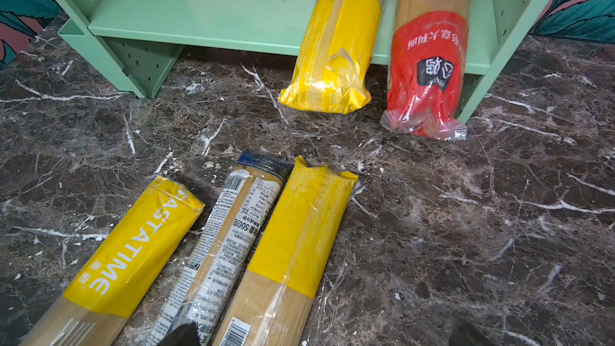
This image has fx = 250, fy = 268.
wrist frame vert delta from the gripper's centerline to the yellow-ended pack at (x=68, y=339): Down 14 centimetres.
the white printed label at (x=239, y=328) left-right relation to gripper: Left.
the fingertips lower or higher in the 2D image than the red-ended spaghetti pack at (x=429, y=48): Lower.
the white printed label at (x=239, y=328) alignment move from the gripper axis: Left 8 centimetres, down 15 centimetres.
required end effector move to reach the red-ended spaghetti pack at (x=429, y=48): Right 9 centimetres, up 9 centimetres, forward 17 centimetres.
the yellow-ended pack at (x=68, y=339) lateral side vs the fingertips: Left.
